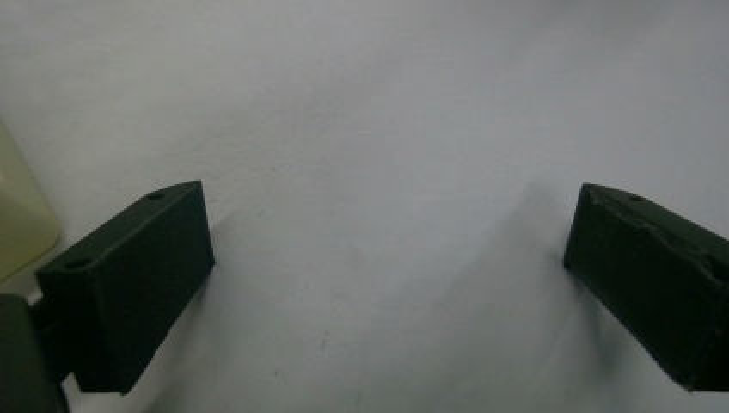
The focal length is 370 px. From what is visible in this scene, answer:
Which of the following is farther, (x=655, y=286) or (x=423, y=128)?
(x=423, y=128)

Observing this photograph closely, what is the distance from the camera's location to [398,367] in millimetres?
86

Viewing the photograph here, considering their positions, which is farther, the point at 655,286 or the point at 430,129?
the point at 430,129

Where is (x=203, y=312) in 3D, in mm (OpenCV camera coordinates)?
(-39, 26, 90)

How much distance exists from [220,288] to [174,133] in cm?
5.1

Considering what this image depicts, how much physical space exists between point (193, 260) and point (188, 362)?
2.5cm

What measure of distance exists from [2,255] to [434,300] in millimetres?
101

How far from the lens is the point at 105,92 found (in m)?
0.117

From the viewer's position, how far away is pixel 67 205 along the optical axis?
100mm

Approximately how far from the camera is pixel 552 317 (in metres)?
0.092

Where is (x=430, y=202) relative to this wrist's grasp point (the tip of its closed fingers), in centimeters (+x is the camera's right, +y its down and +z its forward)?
(0.9, -0.3, -0.7)

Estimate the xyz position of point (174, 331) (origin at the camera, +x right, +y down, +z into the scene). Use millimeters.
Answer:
(-45, 30, 88)

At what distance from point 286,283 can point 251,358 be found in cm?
1.9

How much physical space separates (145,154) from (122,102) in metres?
0.022

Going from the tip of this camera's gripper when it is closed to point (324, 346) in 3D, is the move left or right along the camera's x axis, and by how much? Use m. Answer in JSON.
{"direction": "left", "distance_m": 0.019}

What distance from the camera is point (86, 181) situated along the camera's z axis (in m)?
0.104

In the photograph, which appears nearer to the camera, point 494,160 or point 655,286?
point 655,286

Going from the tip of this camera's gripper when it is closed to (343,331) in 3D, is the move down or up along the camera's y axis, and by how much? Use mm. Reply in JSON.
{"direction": "down", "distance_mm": 28}

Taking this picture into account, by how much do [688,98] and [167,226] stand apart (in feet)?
0.528

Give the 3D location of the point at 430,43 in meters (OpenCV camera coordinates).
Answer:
(0.023, -0.057, 0.130)

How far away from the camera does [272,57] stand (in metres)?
0.125

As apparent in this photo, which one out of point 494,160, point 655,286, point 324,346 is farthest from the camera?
point 494,160

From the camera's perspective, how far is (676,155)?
0.114 metres

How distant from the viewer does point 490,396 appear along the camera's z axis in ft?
0.276

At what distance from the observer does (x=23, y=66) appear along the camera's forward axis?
0.394ft

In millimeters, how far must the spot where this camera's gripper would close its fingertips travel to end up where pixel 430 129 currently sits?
28

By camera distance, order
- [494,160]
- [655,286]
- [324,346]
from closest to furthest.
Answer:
1. [655,286]
2. [324,346]
3. [494,160]
